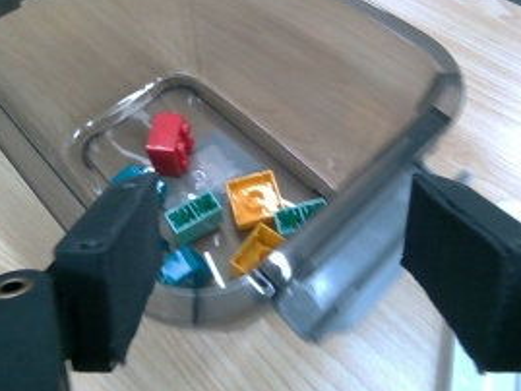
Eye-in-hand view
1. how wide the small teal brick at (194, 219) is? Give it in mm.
Best guess: 22 millimeters.
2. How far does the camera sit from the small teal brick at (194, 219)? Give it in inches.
10 inches, roughly.
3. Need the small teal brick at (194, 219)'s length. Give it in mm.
I'd put the small teal brick at (194, 219) at 33 millimeters.
